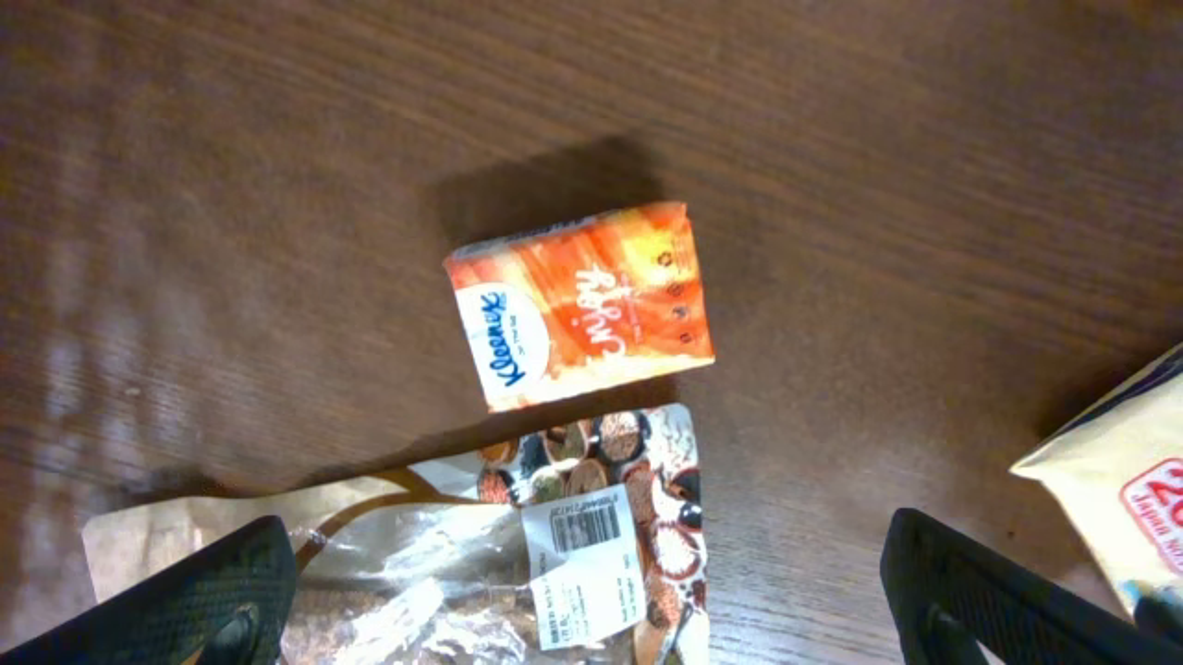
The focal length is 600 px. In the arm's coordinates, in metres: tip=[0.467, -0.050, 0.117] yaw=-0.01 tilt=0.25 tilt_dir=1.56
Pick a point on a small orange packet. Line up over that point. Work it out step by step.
Small orange packet: at (577, 289)
Spot straight below the gripper: (589, 382)
Error right in the picture ≈ -0.004 m
Error up in the picture ≈ 0.029 m
Picture right, in the arm's axes = (cos(yaw), sin(yaw)) = (cos(-0.01), sin(-0.01)) = (1.000, -0.010)
Picture up, in the arm's axes = (-sin(yaw), cos(yaw)) = (0.010, 1.000)
Move = error right × picture right + error up × picture up = -0.004 × (1.000, -0.010) + 0.029 × (0.010, 1.000) = (-0.004, 0.029) m
New position = tip + move = (0.467, -0.050) + (-0.004, 0.029) = (0.463, -0.021) m
Length of the move = √((-0.004)² + 0.029²) = 0.029 m
Lined up before the move (within 0.02 m)? 0.029 ≥ 0.02, so no
